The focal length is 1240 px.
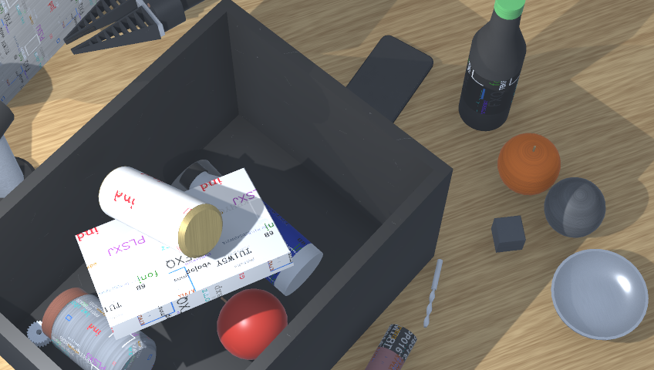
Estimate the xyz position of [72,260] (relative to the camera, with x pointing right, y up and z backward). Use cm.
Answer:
(-27.8, -8.3, -135.1)

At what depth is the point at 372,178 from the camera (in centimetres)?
131.4

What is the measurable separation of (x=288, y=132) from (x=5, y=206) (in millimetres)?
351

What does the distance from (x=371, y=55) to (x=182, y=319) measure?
39.6 cm

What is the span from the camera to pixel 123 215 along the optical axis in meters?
1.188

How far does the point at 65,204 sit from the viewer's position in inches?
49.27

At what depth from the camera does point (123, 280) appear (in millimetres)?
1184

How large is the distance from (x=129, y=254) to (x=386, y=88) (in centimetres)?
41.8

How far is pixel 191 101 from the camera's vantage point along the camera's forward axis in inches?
52.55

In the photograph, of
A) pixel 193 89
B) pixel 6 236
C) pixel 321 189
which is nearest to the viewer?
pixel 6 236

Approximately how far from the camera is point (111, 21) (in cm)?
140.0

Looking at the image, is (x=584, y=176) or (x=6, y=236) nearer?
(x=6, y=236)

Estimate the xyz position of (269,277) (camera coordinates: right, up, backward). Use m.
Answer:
(-0.059, -0.094, -1.266)

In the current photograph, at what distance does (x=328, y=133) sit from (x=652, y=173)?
0.398 meters

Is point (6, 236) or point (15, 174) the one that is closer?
point (6, 236)

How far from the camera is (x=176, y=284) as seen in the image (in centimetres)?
117.1

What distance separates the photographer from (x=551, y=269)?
1.381 meters
